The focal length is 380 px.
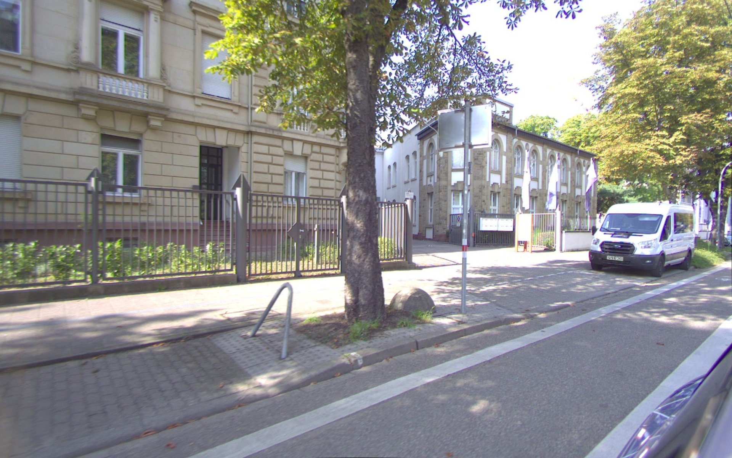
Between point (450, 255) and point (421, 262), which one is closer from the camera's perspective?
point (421, 262)

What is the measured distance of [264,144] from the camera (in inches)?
587

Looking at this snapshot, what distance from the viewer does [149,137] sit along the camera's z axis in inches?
493

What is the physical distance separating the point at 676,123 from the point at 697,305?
12224 mm

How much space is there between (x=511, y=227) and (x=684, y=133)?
8.34 meters

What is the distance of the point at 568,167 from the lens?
3335 cm

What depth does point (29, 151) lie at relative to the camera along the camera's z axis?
10650 millimetres

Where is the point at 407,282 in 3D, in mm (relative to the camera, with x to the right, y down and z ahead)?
(1125, 1344, 9131)

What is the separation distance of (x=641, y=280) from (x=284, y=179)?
43.1 feet

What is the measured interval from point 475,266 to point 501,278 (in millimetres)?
2148

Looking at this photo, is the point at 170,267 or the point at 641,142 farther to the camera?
the point at 641,142

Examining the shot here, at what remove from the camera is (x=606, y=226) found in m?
13.5

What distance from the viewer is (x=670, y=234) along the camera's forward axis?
1207cm

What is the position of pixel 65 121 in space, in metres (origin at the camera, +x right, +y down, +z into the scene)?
(-8.71, -2.93, 11.15)

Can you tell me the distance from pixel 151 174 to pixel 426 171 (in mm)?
19887

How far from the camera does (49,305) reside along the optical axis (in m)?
5.96

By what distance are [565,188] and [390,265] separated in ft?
91.0

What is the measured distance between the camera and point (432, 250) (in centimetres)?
1727

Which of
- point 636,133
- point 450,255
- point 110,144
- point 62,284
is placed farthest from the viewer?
point 636,133

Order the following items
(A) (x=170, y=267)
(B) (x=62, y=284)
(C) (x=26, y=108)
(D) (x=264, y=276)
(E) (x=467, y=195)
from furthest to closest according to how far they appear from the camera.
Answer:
(E) (x=467, y=195)
(C) (x=26, y=108)
(D) (x=264, y=276)
(A) (x=170, y=267)
(B) (x=62, y=284)

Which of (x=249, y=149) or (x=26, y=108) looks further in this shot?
(x=249, y=149)

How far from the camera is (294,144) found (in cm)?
1573

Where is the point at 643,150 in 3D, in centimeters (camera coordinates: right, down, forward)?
(1217, -309, 1628)
